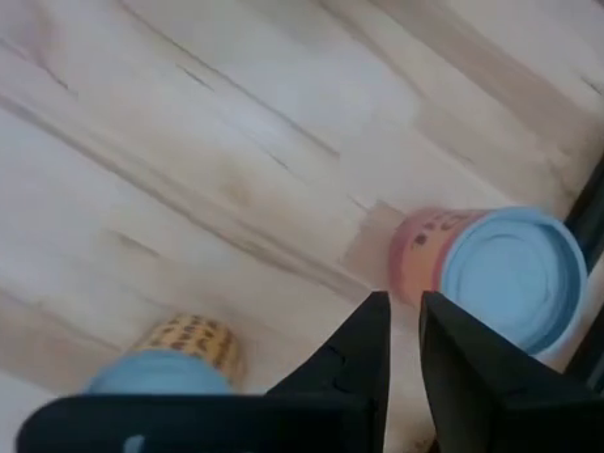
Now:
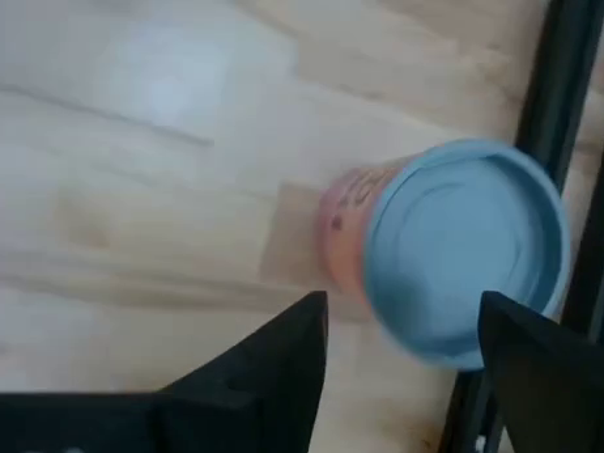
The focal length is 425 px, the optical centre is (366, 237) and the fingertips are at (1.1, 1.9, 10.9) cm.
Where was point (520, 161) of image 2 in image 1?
[566, 234]
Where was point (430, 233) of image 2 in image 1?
[490, 263]
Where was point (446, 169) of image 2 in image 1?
[514, 224]
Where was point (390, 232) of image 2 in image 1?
[461, 257]
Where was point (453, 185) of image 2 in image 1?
[514, 237]
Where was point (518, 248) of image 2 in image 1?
[546, 296]
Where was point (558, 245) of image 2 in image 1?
[574, 305]
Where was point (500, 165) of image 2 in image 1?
[550, 233]
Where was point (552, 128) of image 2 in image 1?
[594, 224]
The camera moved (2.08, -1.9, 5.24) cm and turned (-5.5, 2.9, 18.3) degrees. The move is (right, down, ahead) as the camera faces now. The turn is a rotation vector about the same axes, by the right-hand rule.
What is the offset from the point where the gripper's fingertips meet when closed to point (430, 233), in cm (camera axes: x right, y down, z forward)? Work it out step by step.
In image 1: (490, 263)
Lens distortion: small
With the camera's turn undone = (490, 263) rotated by (5.5, -2.9, -18.3) degrees = (463, 186)
Disparity in y = 186 - 233 = -47 px
Pixels from centre = 186 - 237 = -51 px
Depth = (focal length * move down - pixels from centre * move ahead) / disparity = (425 * (-1.9) - (-51) * 5.24) / (-47) = (-807.5 - (-267.24)) / (-47) = -540.26 / (-47) = 11.5 cm
Right of the camera = (x - centre x) * depth / focal length = (430 - 366) * 11.5 / 425 = 1.7 cm
Down from the camera = (y - centre y) * depth / focal length = (233 - 237) * 11.5 / 425 = -0.1 cm
Offset = (right, down, depth) - fingertips = (1.7, -0.1, 11.5) - (1.1, 1.9, 10.9) = (0.6, -2.0, 0.6) cm
Would the fingertips close on that exact spot? maybe
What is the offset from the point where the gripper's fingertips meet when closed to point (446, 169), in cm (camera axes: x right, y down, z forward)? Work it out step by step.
In image 1: (514, 224)
Lens distortion: small
With the camera's turn undone = (514, 224) rotated by (5.5, -2.9, -18.3) degrees = (474, 142)
Disparity in x = 474 - 446 = 28 px
Pixels from centre = 474 - 366 = 108 px
Depth = (focal length * move right - pixels from centre * move ahead) / disparity = (425 * 2.08 - 108 * 5.24) / 28 = (884 - 565.92) / 28 = 318.08 / 28 = 11.4 cm
Right of the camera = (x - centre x) * depth / focal length = (446 - 366) * 11.4 / 425 = 2.1 cm
Down from the camera = (y - centre y) * depth / focal length = (169 - 237) * 11.4 / 425 = -1.8 cm
Offset = (right, down, depth) - fingertips = (2.1, -1.8, 11.4) - (1.1, 1.9, 10.9) = (1.0, -3.7, 0.5) cm
Would the fingertips close on that exact spot? no
